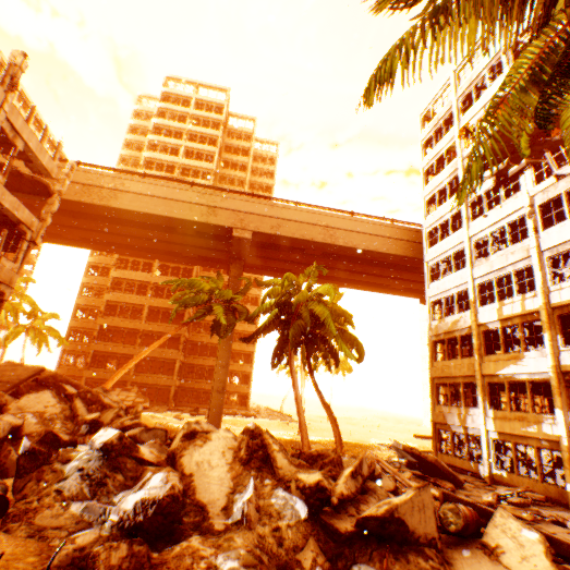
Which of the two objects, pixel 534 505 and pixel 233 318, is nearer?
pixel 534 505

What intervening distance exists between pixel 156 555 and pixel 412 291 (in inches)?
1588

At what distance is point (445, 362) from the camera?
2478 cm

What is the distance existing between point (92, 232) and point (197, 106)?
3185cm

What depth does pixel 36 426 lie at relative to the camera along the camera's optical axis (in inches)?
468

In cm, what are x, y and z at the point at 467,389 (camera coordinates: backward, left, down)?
(-3422, -1744, 994)

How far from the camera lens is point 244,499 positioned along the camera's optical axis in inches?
310

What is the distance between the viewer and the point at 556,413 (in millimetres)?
16201

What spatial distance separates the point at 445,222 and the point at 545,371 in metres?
14.8

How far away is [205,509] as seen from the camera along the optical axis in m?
7.90

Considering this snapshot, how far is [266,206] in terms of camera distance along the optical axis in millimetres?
30199

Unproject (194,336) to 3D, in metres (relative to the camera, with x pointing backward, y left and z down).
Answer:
(-47.99, 12.47, 6.89)

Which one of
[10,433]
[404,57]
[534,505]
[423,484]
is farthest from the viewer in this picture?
[534,505]

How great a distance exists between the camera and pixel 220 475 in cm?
873

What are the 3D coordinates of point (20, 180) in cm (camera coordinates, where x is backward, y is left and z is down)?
(-1847, 1438, -571)

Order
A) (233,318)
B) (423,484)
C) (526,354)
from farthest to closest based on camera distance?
1. (233,318)
2. (526,354)
3. (423,484)

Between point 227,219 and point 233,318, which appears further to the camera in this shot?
point 227,219

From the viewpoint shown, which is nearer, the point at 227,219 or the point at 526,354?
the point at 526,354

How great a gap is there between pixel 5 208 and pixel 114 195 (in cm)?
1344

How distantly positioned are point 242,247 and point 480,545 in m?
26.1

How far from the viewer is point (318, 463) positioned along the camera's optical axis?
33.3 ft

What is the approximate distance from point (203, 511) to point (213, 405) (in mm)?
21844

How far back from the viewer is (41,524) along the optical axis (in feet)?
22.9
